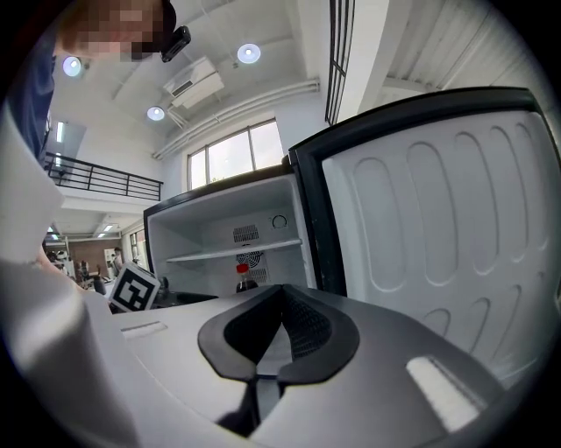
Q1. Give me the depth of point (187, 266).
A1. Approx. 34.6 cm.

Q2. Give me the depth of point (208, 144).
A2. Approx. 386.4 cm.

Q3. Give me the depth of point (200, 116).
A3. Approx. 315.8 cm.

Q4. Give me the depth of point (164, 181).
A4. Approx. 380.5 cm.

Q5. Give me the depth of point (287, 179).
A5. Approx. 21.8 cm.

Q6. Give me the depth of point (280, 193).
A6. Approx. 28.5 cm.

